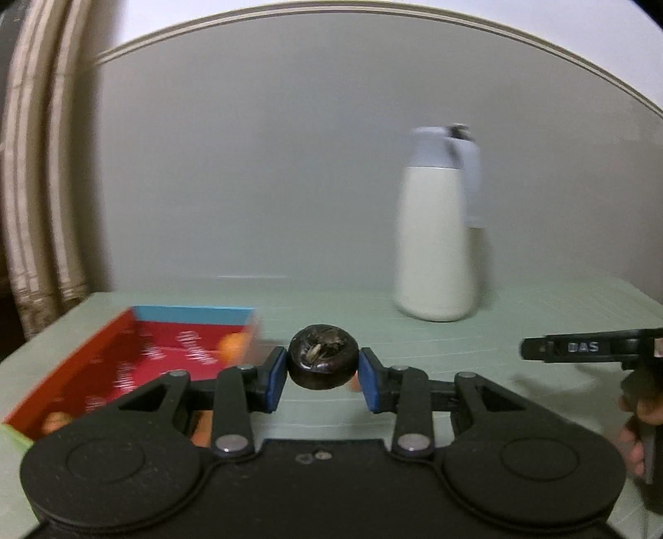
From where this photo was taken, how far away is point (x=526, y=348)?
Answer:
In camera coordinates, point (x=526, y=348) has a depth of 203 millimeters.
What's the camera's distance to point (x=269, y=82)?
Answer:
Point (x=269, y=82) lies at roughly 452 millimeters from the camera.
Please tell me the depth of point (x=218, y=176) as seen from the camera.
Answer:
Seen from the camera, point (x=218, y=176) lies at a depth of 505 millimeters.
Tell me the distance from the camera to point (x=117, y=345).
Answer:
Point (x=117, y=345) sits 283 millimeters from the camera.
How far from the camera would you say point (x=321, y=340) is?
Answer:
Point (x=321, y=340) lies at roughly 138 millimeters from the camera.
